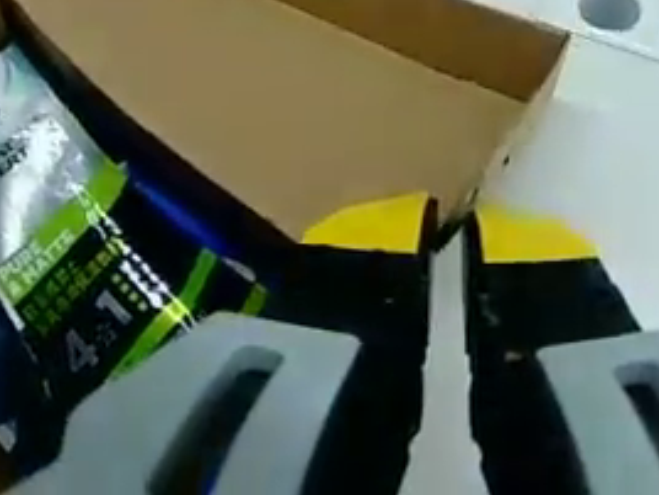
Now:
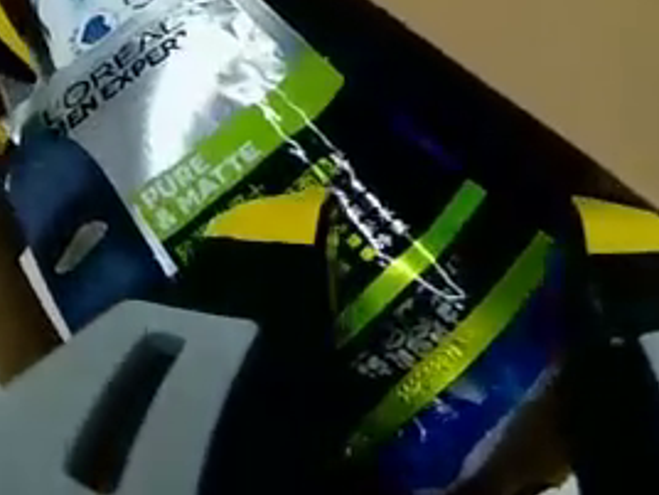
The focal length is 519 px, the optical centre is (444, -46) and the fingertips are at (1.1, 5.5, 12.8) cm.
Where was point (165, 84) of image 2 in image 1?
[11, 189]
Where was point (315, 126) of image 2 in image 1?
[108, 216]
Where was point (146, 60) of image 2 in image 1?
out of view
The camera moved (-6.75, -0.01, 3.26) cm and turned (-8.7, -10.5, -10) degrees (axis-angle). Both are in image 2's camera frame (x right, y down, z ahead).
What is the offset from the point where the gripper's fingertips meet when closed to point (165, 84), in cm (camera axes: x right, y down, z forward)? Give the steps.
Match in image 1: (11, 189)
Lens distortion: too large to triangulate
Estimated depth ≈ 14.5 cm
Right of the camera ≈ -8.9 cm
Down from the camera ≈ 4.1 cm
Offset = (right, down, depth) - fingertips = (-8.9, 4.1, 14.5) - (1.1, 5.5, 12.8) = (-10.0, -1.4, 1.7) cm
Would closing now pinch that exact spot? no
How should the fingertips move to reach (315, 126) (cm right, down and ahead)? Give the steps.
Match in image 1: (108, 216)
Lens distortion: too large to triangulate
Estimated depth ≈ 13.9 cm
Right of the camera ≈ -3.7 cm
Down from the camera ≈ 4.9 cm
Offset = (right, down, depth) - fingertips = (-3.7, 4.9, 13.9) - (1.1, 5.5, 12.8) = (-4.8, -0.6, 1.1) cm
Would closing now pinch that exact spot? maybe
